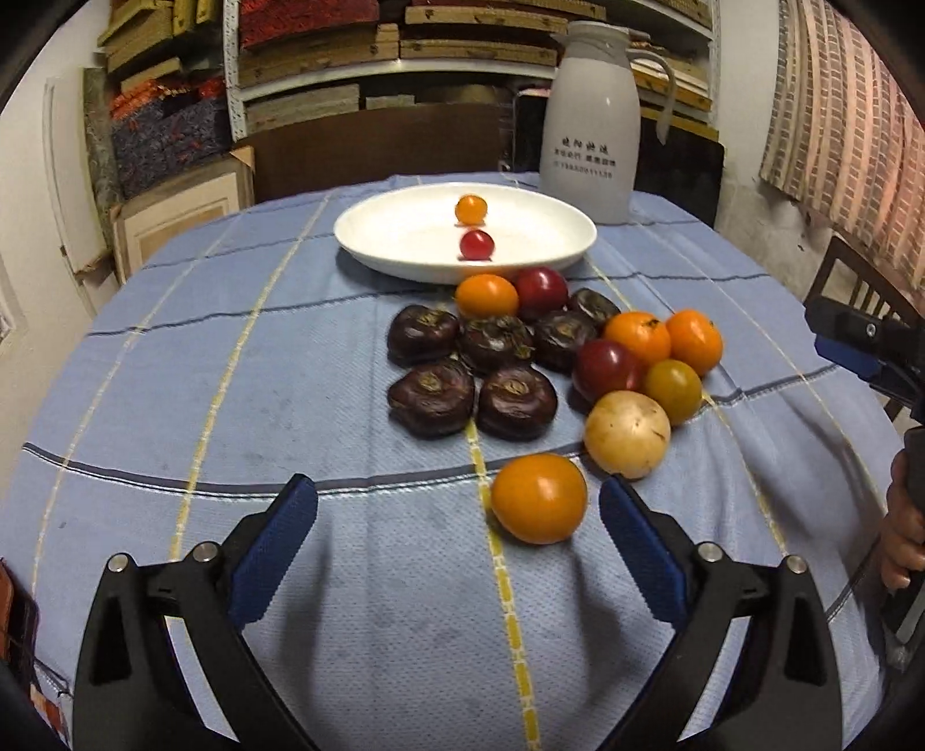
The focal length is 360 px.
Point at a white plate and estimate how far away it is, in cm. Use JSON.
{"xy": [406, 233], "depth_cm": 36.1}
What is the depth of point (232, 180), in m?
0.84
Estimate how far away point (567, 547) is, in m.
0.13
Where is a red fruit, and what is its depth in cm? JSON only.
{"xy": [541, 287], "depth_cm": 22.8}
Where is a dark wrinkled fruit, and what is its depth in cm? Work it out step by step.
Location: (435, 400)
Opposite edges: (392, 410), (474, 389)
Apparent size = √((474 - 392)² + (410 - 389)²) = 85 px
True size ≈ 4.2 cm
Depth = focal length · true size / apparent size = 360 · 4.2 / 85 = 17.8 cm
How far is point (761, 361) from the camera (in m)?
0.22
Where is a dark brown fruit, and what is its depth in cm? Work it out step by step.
Location: (422, 335)
Opposite edges: (389, 329), (454, 345)
Apparent size = √((454 - 389)² + (345 - 329)²) = 67 px
True size ≈ 4.0 cm
Depth = focal length · true size / apparent size = 360 · 4.0 / 67 = 21.5 cm
